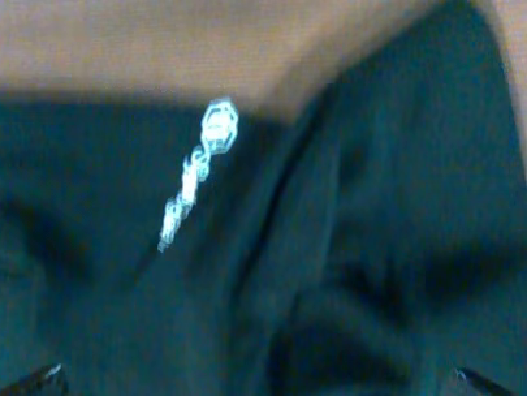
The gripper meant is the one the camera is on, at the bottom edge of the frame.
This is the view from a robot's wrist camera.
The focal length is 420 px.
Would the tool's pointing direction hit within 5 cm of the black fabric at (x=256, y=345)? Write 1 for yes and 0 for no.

0

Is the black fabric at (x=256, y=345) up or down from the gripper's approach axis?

down

